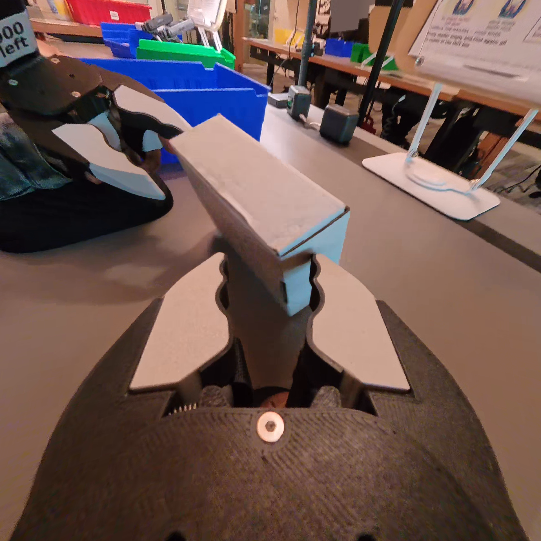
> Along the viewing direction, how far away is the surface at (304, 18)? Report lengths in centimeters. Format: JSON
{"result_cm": 212.5}
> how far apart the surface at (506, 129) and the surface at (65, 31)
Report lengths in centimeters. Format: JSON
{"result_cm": 233.7}
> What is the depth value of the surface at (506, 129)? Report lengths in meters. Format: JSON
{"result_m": 1.199}
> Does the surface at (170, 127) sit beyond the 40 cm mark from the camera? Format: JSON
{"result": false}
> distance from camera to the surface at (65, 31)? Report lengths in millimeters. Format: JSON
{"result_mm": 1155}
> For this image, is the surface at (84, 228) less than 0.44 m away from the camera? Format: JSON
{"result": true}
